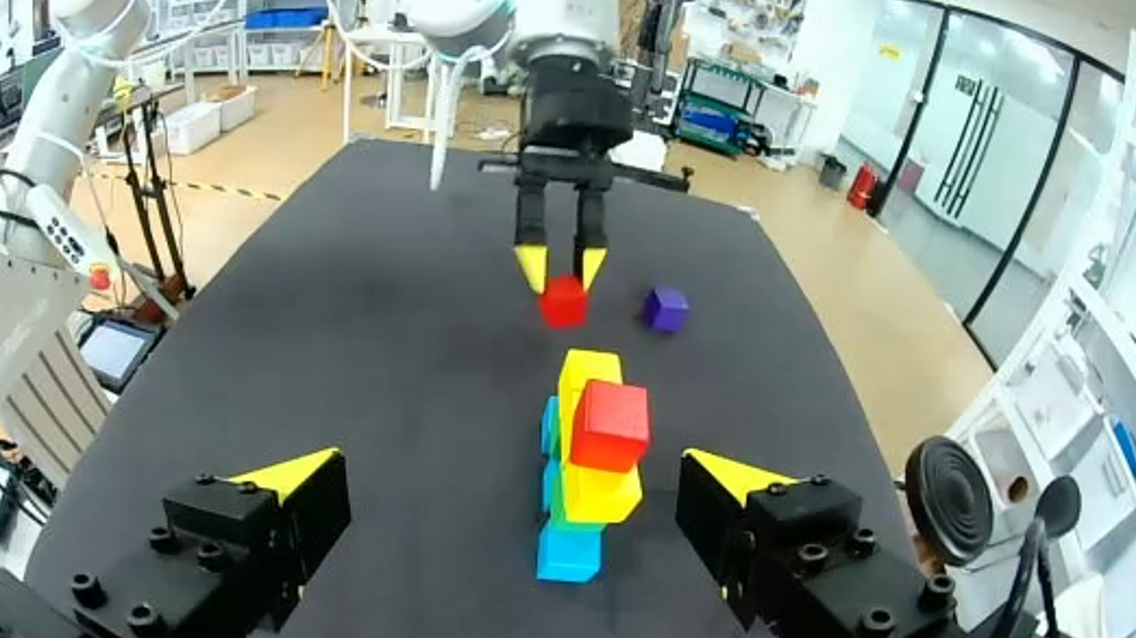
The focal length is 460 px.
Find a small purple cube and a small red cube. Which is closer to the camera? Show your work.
Small purple cube: pixel (669, 305), depth ≈ 41.9 cm
Small red cube: pixel (610, 421), depth ≈ 19.2 cm
Comparison: 19.2 < 41.9
Closer to the camera: small red cube
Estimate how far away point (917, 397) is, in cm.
152.2
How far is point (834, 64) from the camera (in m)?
3.350
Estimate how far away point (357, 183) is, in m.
0.559
